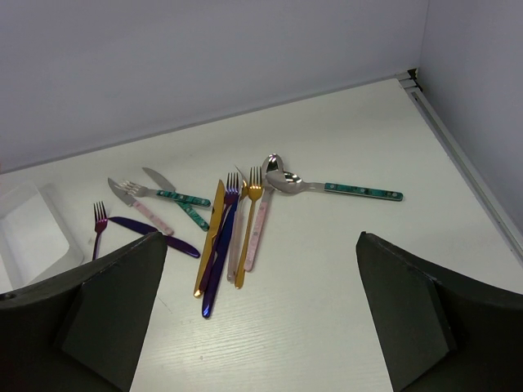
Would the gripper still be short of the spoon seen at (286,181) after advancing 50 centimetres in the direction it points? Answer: Nope.
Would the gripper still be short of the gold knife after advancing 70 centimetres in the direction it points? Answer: Nope.
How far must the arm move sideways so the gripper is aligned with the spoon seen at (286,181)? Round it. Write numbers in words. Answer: Right four centimetres.
